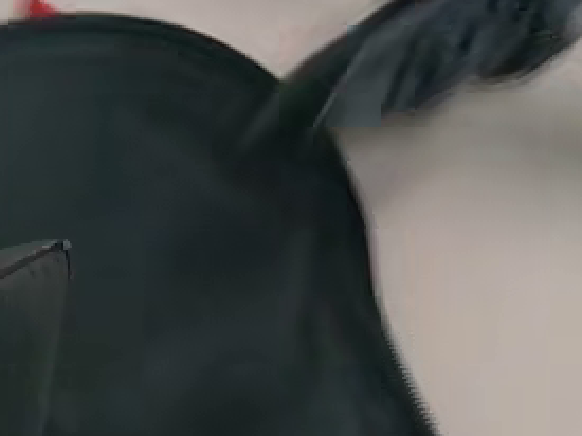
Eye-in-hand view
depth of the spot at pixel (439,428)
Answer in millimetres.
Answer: 245
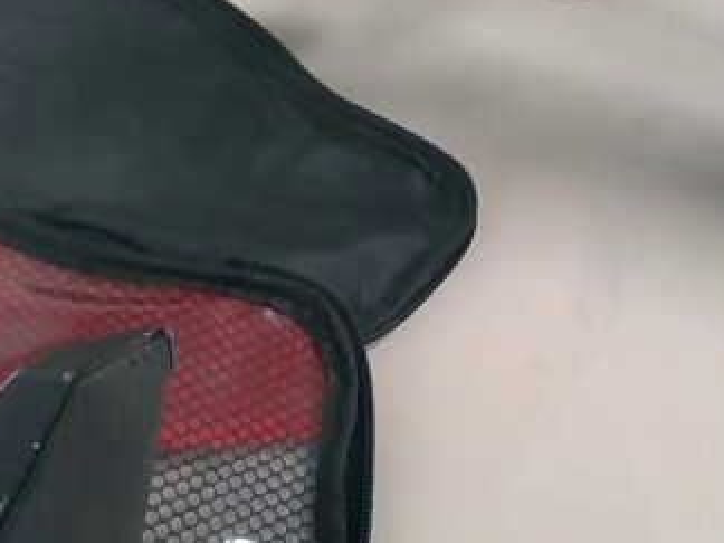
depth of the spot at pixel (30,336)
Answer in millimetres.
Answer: 250
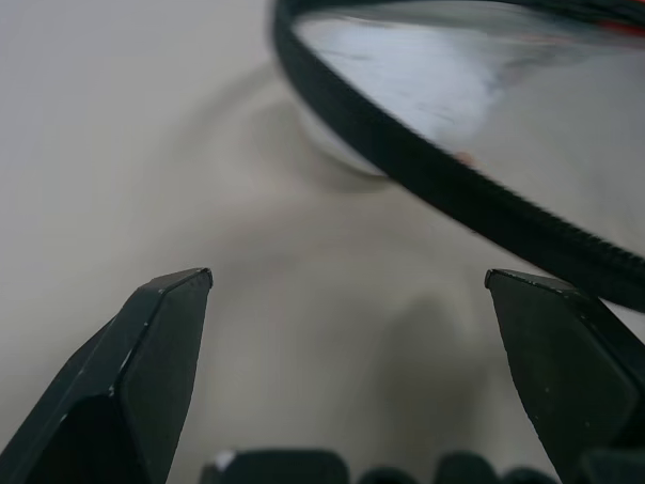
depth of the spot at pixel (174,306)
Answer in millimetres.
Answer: 75
